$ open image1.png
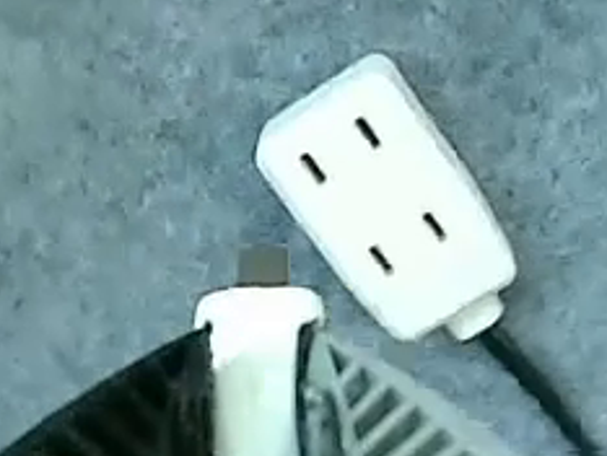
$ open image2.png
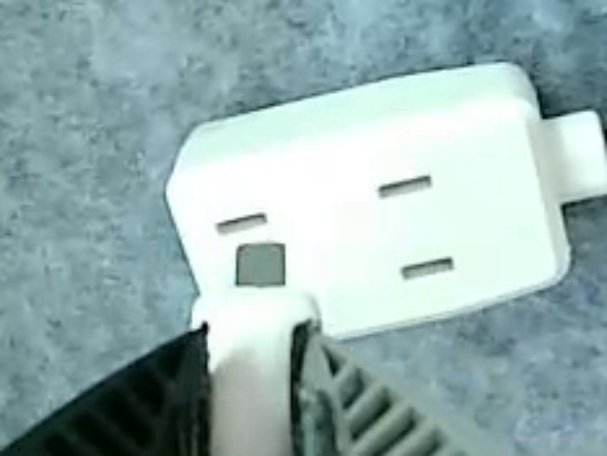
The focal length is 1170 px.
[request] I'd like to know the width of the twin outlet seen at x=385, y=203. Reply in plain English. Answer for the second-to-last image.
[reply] Roughly 1.2 in.
